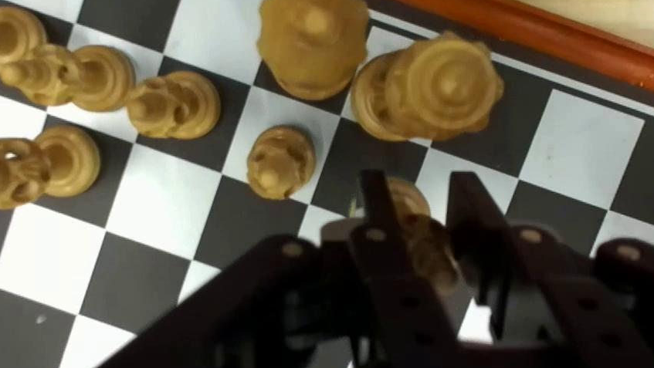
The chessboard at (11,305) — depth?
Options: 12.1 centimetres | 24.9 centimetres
24.9 centimetres
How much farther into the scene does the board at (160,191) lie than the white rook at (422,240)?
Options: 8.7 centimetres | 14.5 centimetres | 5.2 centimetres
8.7 centimetres
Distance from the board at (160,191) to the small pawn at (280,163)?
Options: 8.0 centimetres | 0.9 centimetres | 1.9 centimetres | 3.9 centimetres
8.0 centimetres
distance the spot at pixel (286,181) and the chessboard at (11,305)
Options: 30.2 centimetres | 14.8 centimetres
14.8 centimetres
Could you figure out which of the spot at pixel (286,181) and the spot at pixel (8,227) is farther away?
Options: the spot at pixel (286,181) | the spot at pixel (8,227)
the spot at pixel (8,227)
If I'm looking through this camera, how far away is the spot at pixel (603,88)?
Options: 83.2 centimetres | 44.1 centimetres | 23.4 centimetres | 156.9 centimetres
23.4 centimetres
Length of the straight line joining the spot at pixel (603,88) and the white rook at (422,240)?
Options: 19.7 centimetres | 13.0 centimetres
13.0 centimetres
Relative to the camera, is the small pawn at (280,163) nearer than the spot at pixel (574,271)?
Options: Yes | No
No
